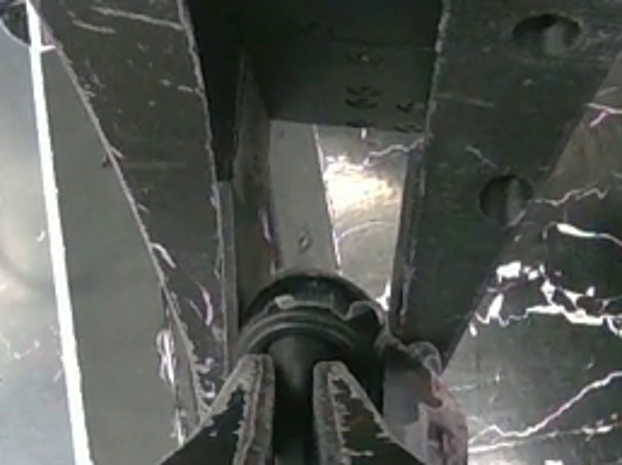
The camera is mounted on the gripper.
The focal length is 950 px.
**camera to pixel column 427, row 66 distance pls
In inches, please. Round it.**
About 6 in

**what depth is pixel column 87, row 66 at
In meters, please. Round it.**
About 0.12 m

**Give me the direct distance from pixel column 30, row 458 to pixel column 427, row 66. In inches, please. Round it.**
About 18 in

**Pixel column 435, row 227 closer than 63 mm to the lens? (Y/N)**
N

